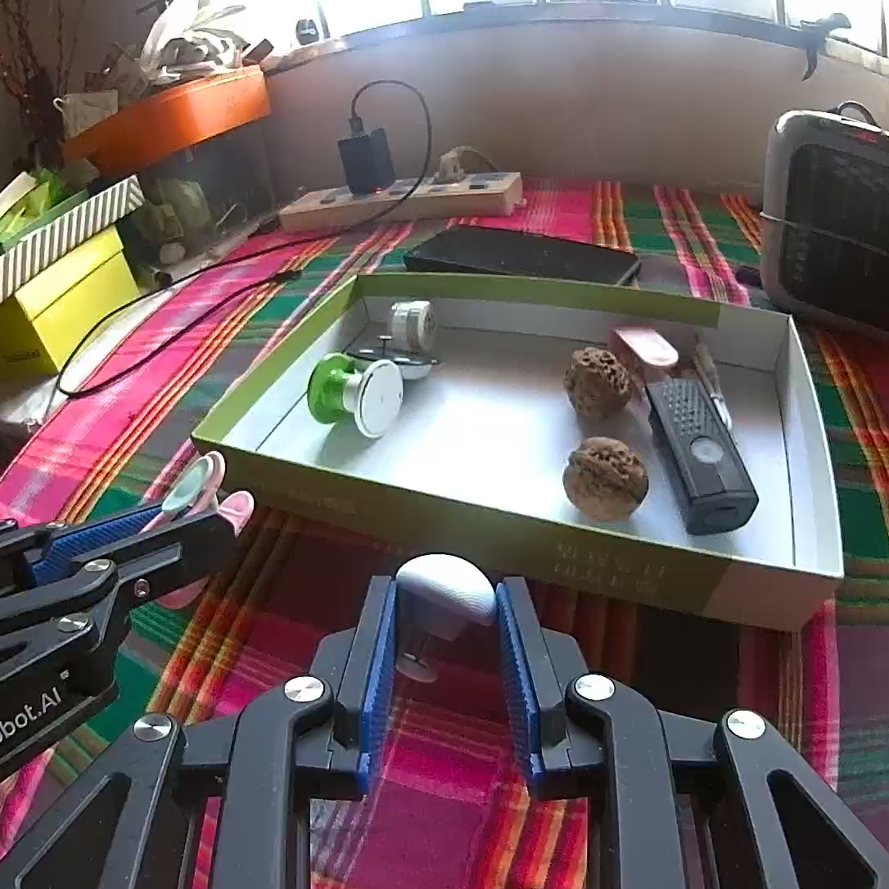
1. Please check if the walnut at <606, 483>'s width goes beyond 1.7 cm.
Yes.
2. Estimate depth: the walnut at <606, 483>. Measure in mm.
The camera is 165 mm from the walnut at <606, 483>.
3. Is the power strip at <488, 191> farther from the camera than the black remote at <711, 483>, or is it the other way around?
My answer is the power strip.
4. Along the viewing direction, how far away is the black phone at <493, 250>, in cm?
33.9 cm, roughly.
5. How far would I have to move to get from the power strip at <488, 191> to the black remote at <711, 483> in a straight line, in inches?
Straight line: 14.5 in.
